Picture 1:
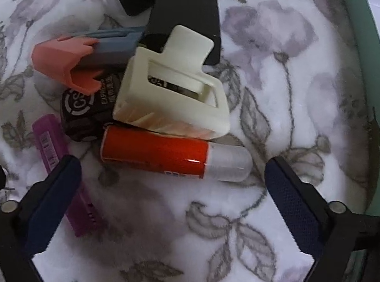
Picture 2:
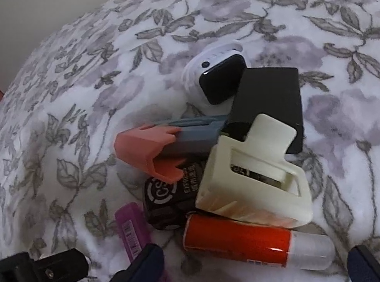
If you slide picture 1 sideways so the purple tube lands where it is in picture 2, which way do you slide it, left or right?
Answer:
right
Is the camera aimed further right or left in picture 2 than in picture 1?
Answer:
left
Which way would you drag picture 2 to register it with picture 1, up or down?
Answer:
up
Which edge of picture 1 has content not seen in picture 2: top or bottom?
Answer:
bottom
